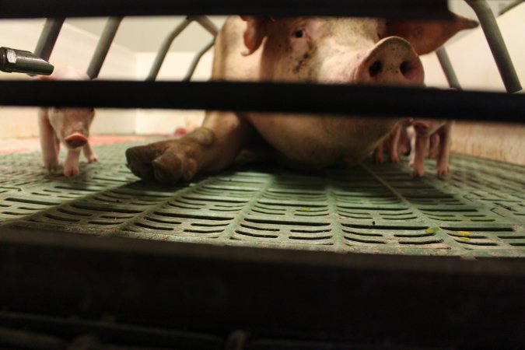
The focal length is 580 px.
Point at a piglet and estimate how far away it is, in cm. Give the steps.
Position in the image: (65, 128)
Edge pixels: (64, 68), (66, 176)
Span in pixels = sqrt((66 - 64)^2 + (176 - 68)^2) = 108 px
Real span ≈ 22.0 cm
Depth = focal length * real span / span in pixels = 580 * 22.0 / 108 = 118.1 cm
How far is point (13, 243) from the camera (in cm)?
68.8
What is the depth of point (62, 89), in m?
0.683
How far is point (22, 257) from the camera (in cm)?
69.1
